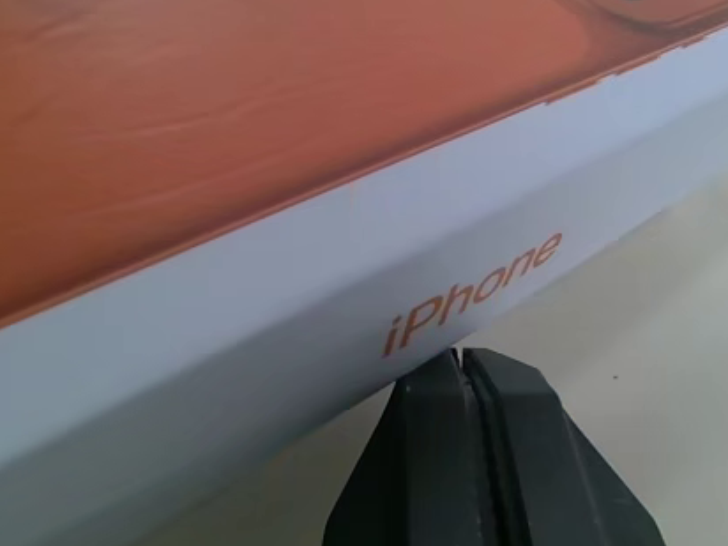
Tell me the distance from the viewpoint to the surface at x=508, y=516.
62 mm
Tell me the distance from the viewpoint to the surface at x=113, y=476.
62 mm
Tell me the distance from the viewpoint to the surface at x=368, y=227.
67 mm
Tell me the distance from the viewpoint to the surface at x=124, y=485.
64 mm
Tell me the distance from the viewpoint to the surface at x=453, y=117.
79 mm
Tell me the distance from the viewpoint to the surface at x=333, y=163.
72 mm
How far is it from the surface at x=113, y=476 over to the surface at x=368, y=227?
32 mm
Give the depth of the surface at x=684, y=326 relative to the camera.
143 mm
